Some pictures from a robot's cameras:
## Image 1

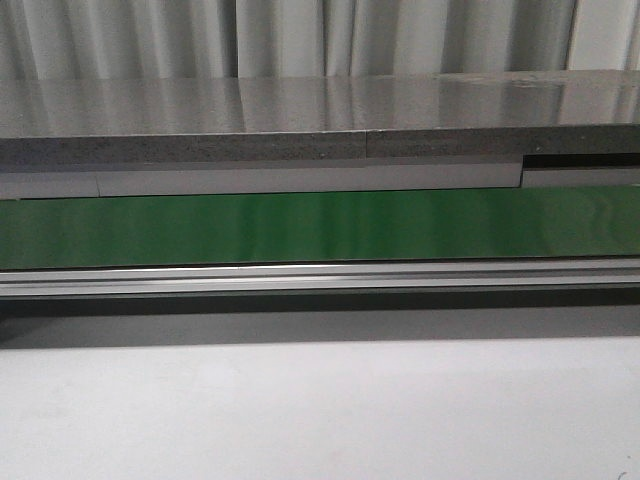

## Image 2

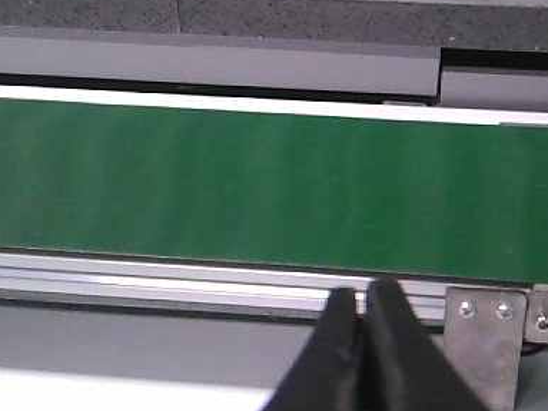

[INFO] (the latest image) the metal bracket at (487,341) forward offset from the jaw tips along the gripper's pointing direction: 0.158 m
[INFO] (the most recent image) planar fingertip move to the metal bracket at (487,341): 0.051 m right, then 0.115 m down
